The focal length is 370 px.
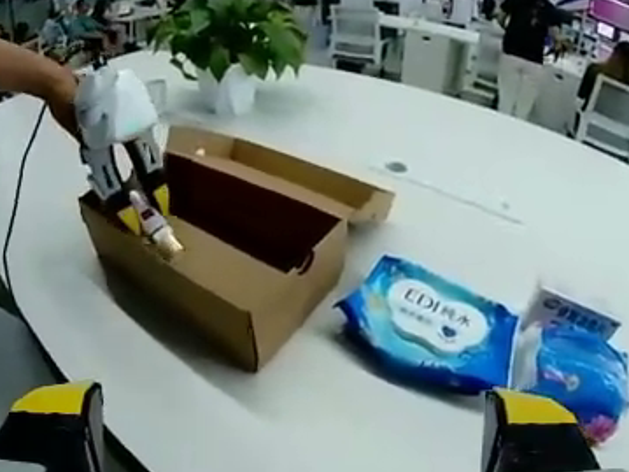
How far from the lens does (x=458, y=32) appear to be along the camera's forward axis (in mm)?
3036

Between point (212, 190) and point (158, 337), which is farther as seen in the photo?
point (212, 190)

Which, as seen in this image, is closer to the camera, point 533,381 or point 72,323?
point 533,381

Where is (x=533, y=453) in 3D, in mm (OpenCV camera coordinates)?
(54, 53, 67)

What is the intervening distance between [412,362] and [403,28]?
3301mm

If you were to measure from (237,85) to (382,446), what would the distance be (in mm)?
799

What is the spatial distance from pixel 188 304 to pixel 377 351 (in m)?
0.18

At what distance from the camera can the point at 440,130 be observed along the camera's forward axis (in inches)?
32.57

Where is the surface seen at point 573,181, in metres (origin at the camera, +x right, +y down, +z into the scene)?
(0.590, -0.113, 0.685)

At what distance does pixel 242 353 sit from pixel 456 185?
48.5 cm

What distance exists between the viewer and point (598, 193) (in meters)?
0.65

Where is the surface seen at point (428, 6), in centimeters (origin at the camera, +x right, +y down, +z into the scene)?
(169.1, -325.0, 439.7)

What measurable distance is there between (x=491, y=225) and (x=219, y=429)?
0.47 metres

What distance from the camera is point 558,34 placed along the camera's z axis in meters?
2.06

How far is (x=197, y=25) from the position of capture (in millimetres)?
627

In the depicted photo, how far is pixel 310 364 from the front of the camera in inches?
13.56

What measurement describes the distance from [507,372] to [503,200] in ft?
1.27

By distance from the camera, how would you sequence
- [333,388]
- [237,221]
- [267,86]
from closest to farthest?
[333,388]
[237,221]
[267,86]

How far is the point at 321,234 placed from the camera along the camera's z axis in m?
0.40

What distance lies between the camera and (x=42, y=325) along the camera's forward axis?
1.110 ft

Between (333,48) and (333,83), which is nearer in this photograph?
(333,83)

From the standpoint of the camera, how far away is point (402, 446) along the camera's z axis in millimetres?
279

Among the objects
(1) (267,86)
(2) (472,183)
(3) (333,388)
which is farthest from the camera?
(1) (267,86)
